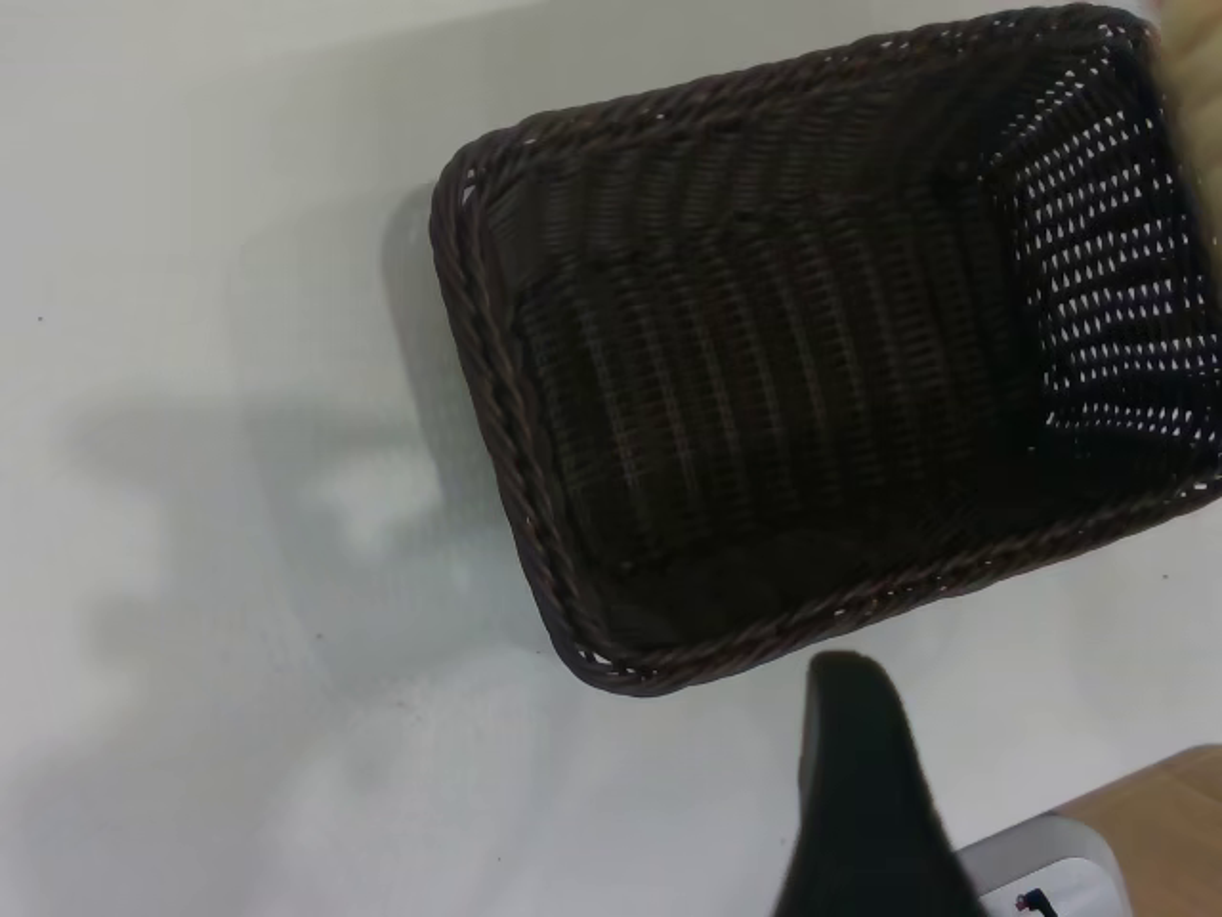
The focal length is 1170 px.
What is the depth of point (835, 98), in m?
0.415
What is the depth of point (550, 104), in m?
0.496
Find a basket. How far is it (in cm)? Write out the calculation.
Location: (501, 402)
Endpoints: (770, 64), (912, 608)
Span in the image = √((912 − 770)² + (608 − 64)²) = 562 px
Actual span ≈ 19.7 cm
Distance from the camera = focal length × actual span / span in the image = 1170 × 19.7 / 562 = 41.0 cm
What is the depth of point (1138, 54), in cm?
43.3
